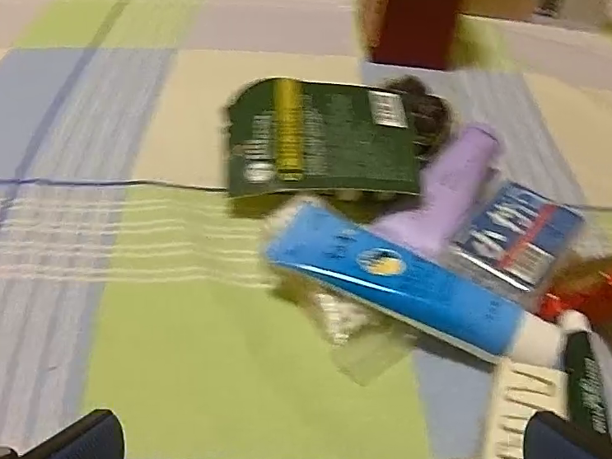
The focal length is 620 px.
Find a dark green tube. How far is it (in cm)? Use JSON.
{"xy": [586, 386], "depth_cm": 26.8}
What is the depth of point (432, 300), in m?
0.27
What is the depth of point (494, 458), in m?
0.20
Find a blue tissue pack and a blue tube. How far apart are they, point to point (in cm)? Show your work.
Blue tissue pack: pixel (516, 233), depth ≈ 31.1 cm
Blue tube: pixel (404, 291), depth ≈ 27.7 cm
Gap in the image plane ≈ 7.0 cm
Depth gap = 31.1 − 27.7 = 3.4 cm
Straight-line distance = √(gap in the image plane² + depth gap²) = √(7.0² + 3.4²) = 7.8 cm
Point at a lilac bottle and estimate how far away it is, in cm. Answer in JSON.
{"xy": [458, 188], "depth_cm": 35.2}
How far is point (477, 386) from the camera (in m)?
0.28
